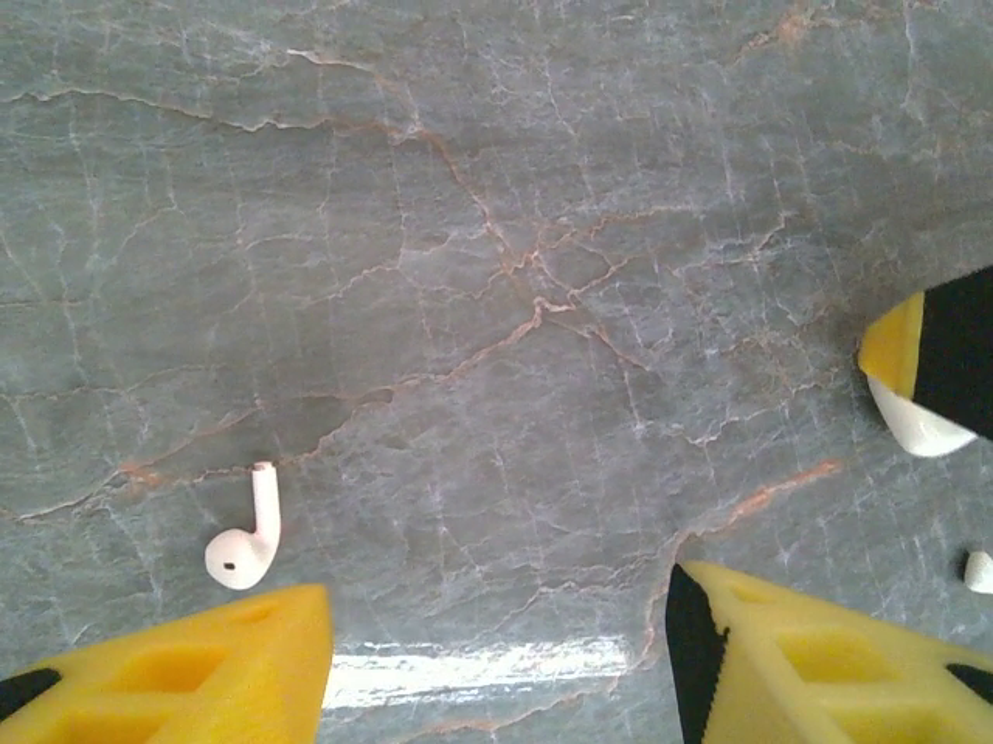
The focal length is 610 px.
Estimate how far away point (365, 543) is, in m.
0.177
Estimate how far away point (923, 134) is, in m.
0.251
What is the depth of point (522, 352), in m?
0.193
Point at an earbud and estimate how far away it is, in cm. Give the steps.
Location: (245, 540)
Opposite edges: (221, 584), (278, 488)
Size in pixels = sqrt((278 - 221)^2 + (584 - 488)^2) = 112 px
Actual size: about 2.8 cm
Depth = focal length * actual size / size in pixels = 610 * 2.8 / 112 = 15.2 cm
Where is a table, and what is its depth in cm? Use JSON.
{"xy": [543, 233], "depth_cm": 19.6}
